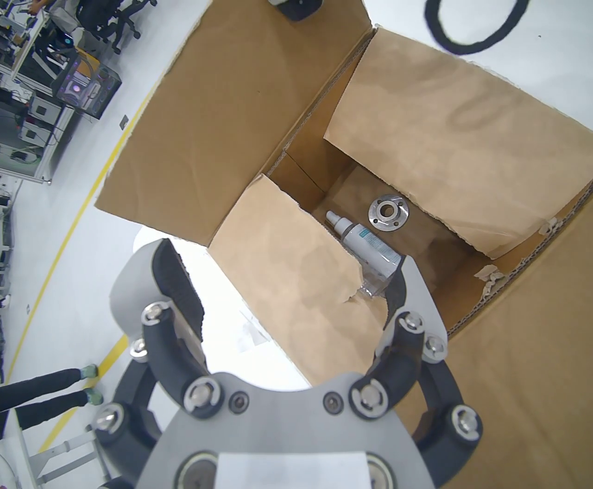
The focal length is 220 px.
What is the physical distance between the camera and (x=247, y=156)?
23.3 centimetres

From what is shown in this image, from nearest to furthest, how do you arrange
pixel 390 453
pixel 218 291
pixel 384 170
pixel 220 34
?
1. pixel 390 453
2. pixel 220 34
3. pixel 384 170
4. pixel 218 291

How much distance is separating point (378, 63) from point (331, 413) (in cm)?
28.8

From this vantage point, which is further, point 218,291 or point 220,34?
point 218,291

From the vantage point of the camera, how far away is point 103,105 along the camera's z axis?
6.926ft

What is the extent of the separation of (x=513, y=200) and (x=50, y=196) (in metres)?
3.979

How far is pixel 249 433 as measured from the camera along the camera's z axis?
52 mm

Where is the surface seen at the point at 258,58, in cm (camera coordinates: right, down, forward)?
(-2.5, -15.6, 17.5)

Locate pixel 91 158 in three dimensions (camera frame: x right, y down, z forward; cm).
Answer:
(-200.8, -90.3, 212.9)

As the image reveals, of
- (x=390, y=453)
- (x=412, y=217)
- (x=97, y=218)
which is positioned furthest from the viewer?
(x=97, y=218)

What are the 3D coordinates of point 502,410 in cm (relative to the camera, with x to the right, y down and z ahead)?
(14.9, 11.4, 13.8)

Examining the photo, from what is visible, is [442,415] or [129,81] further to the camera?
[129,81]

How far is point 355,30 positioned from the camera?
0.202 meters

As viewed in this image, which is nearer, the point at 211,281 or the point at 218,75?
the point at 218,75

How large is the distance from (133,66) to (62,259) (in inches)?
82.01

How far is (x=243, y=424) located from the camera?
0.054 m

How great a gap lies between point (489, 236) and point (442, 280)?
0.408ft

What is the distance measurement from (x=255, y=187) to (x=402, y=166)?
15.7cm

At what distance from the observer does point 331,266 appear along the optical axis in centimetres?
20.4

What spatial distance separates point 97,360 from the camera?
5.645 feet

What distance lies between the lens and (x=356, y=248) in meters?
0.323

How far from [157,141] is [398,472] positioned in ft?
0.762

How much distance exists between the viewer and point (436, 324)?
0.280 feet
